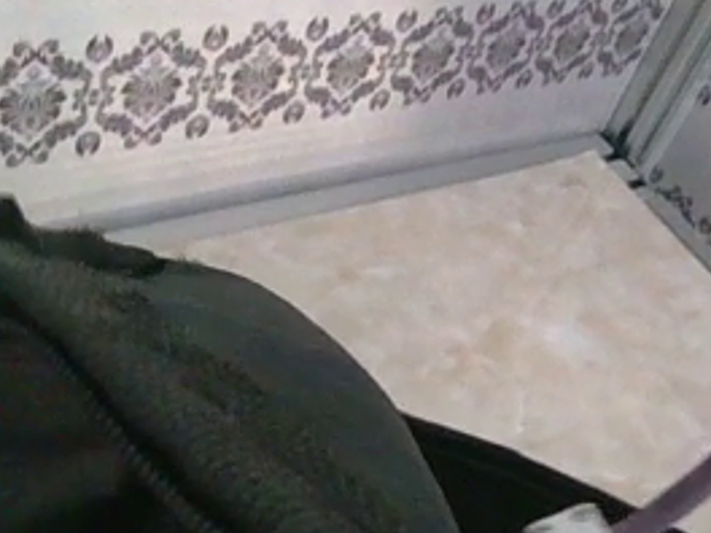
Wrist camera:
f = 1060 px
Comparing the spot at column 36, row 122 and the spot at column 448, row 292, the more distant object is the spot at column 448, row 292.
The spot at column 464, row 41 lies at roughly 641 millimeters from the camera.
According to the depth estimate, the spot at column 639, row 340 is 614 millimeters from the camera.
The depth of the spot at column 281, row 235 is 594 millimeters.
